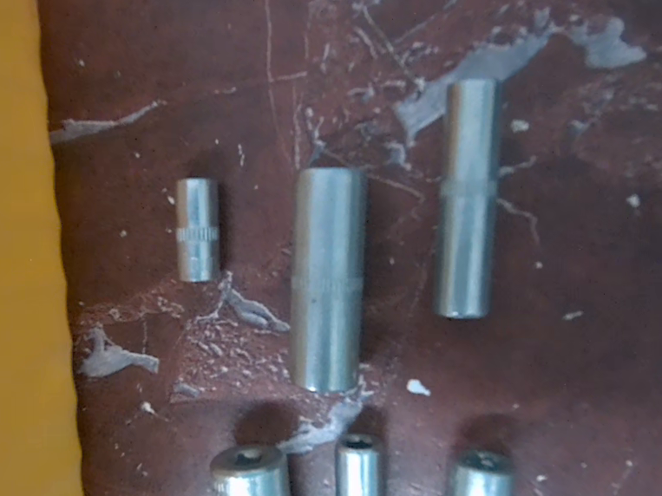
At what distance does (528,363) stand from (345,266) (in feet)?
0.161

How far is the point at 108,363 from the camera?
162 mm

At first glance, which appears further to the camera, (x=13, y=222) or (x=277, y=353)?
(x=277, y=353)

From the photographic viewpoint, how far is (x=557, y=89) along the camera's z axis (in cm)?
14.1

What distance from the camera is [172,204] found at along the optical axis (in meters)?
0.157

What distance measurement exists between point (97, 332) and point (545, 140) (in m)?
0.125

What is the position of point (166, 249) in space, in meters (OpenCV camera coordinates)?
(-0.046, 0.001, 0.157)

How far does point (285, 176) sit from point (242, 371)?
0.050 metres

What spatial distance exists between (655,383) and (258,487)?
0.093 m

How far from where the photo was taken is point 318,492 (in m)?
0.154

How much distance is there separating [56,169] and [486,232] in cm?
11.6

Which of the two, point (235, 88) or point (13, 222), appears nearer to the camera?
point (13, 222)

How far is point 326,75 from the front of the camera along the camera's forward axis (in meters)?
0.149

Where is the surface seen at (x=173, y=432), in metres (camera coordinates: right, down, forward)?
(-0.046, 0.050, 0.160)

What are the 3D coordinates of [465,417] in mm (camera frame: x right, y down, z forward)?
(32, 40, 147)

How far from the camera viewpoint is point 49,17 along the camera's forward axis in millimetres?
160

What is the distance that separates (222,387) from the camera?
0.515 feet

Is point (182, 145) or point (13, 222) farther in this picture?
point (182, 145)

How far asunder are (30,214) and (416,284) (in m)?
0.098

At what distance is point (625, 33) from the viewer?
0.456 feet

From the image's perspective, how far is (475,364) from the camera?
0.146 metres
